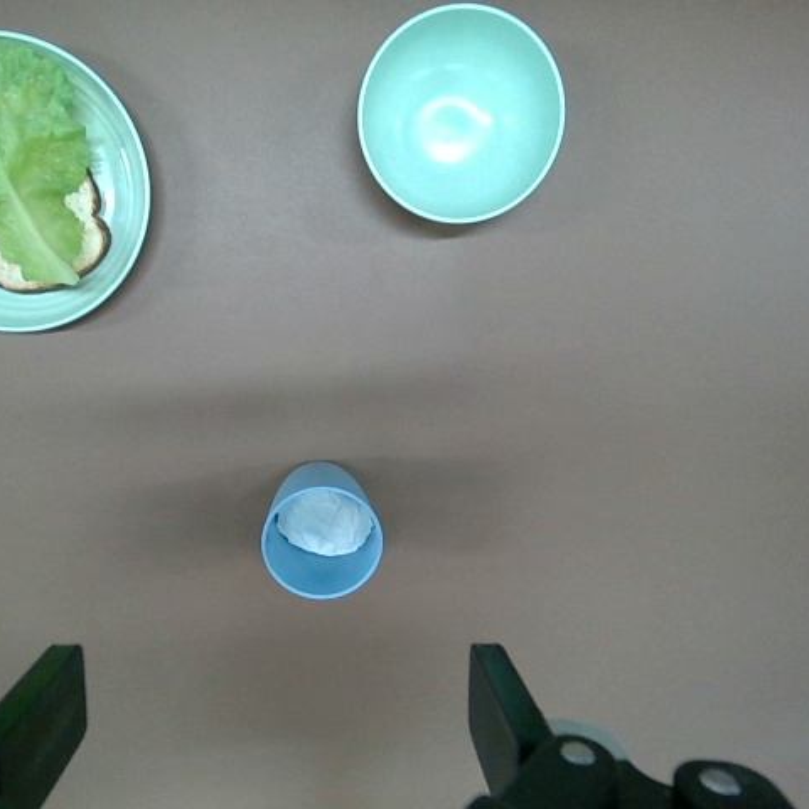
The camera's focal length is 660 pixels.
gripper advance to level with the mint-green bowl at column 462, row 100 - 32 cm
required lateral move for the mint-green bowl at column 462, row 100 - right
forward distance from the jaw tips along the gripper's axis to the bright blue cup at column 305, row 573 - 29 cm
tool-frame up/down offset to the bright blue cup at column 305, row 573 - 8 cm down
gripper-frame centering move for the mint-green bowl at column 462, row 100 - 11 cm to the right, 26 cm up
